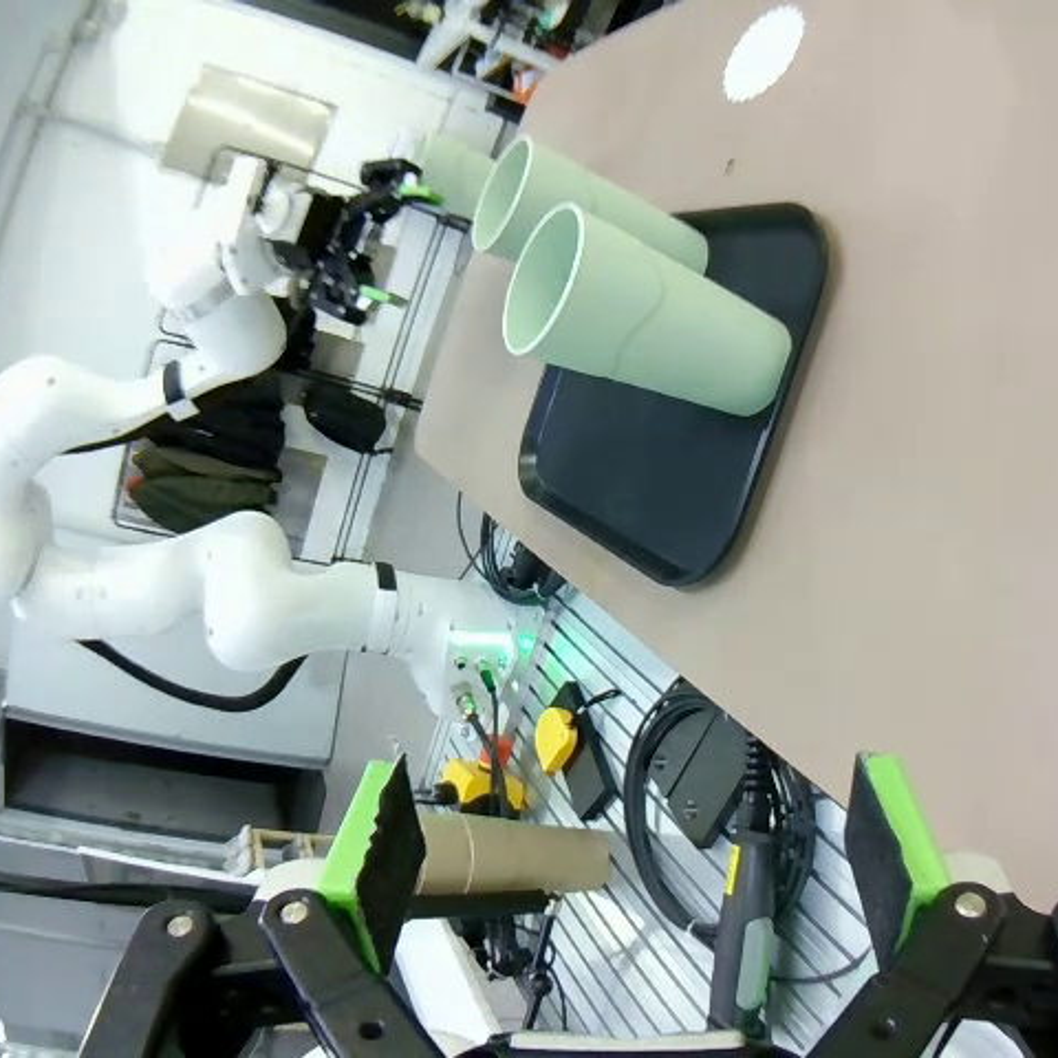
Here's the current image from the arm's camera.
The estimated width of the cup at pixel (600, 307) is 7 centimetres.
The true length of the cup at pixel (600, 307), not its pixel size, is 17 centimetres.
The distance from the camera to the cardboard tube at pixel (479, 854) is 69 centimetres.
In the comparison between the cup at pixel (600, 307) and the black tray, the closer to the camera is the cup.
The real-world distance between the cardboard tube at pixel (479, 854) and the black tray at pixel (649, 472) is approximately 38 centimetres.
